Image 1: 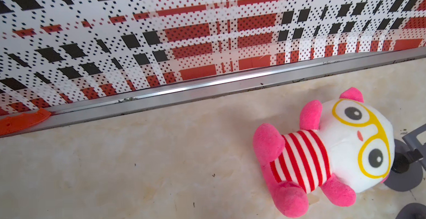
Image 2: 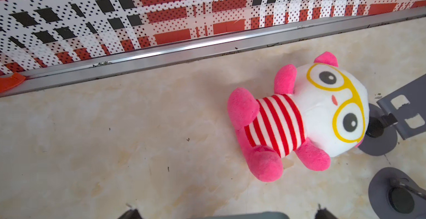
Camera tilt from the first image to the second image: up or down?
down
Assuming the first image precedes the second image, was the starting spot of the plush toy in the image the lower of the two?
yes
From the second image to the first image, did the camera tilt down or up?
up
